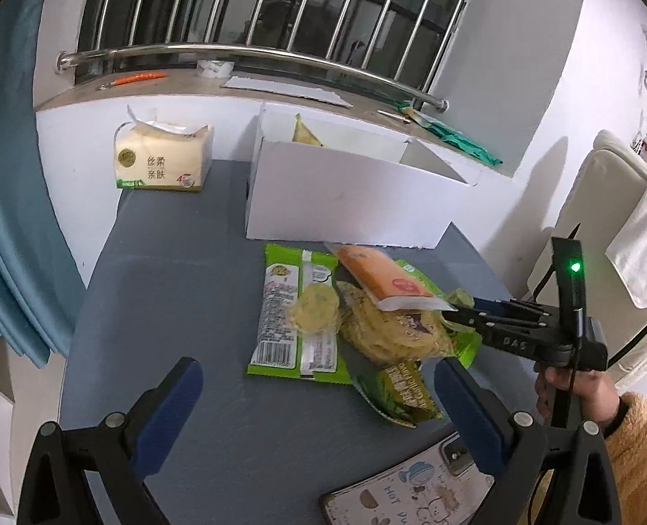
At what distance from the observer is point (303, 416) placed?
0.585 ft

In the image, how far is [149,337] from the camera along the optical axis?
0.612 feet

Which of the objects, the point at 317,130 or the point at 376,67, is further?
the point at 376,67

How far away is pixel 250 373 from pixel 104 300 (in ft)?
0.490

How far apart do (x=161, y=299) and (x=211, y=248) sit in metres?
0.082

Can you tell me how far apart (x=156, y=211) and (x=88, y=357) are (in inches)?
7.92

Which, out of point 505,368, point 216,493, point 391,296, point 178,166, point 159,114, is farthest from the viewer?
point 159,114

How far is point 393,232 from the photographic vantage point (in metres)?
0.358

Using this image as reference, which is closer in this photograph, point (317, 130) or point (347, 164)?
point (347, 164)

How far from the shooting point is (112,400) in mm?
138

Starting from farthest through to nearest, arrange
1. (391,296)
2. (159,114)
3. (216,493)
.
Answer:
(159,114)
(391,296)
(216,493)

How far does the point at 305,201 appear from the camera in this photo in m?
0.293

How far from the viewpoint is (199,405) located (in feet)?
0.530

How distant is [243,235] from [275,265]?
6.7 cm

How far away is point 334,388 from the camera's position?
20.2 centimetres

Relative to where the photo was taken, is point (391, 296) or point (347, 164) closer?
point (391, 296)

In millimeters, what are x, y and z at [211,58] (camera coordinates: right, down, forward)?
(-347, -654, 668)

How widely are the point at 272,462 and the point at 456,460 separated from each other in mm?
142

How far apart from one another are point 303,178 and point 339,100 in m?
0.393

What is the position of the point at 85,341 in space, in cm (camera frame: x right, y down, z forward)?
(-19.2, 6.0, 16.0)

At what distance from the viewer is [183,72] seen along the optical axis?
0.591 meters

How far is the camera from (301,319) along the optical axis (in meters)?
0.224

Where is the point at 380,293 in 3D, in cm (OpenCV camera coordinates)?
(4.7, 2.5, 22.8)
